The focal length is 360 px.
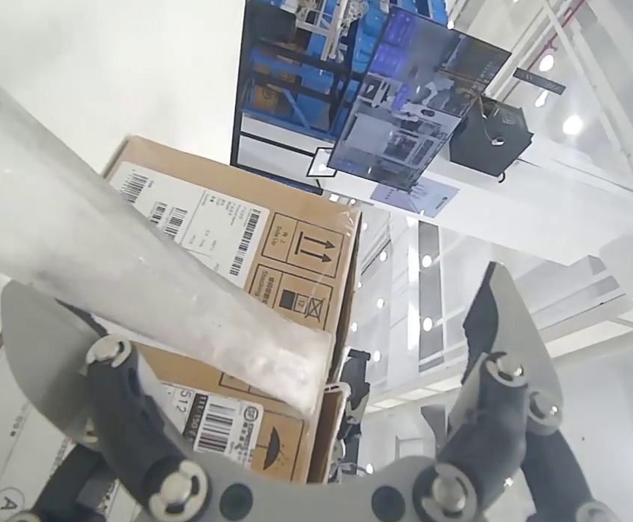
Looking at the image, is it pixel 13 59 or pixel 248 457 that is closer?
pixel 13 59

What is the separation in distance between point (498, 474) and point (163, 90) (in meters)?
0.27

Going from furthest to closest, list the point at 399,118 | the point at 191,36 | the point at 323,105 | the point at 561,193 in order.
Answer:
the point at 561,193, the point at 323,105, the point at 399,118, the point at 191,36

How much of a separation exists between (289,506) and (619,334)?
5.37 meters

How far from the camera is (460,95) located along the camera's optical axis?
2.36 m

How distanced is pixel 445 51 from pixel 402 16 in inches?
13.77

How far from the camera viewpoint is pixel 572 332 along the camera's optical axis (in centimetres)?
412.6

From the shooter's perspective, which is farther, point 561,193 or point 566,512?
point 561,193

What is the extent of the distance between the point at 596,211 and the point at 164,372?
468.4 cm

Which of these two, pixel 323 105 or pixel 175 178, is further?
pixel 323 105

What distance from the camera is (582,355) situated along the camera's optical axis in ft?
14.32

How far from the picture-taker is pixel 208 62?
0.31 metres

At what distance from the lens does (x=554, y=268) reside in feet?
14.78

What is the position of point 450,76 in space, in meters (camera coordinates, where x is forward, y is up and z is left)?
(2.250, 1.193, -0.869)

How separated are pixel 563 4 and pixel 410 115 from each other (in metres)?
2.98

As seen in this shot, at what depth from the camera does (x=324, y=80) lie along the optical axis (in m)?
2.88

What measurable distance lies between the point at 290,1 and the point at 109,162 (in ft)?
10.94

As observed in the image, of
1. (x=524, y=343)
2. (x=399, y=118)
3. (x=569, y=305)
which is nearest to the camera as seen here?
(x=524, y=343)

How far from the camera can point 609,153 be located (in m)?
3.61

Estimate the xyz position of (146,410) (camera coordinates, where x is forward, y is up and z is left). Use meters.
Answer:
(0.073, -0.031, 0.035)

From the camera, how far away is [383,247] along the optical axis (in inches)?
233.91

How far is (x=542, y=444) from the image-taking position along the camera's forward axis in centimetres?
7.7

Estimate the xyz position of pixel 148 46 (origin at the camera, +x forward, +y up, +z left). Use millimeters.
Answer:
(198, 125, 98)
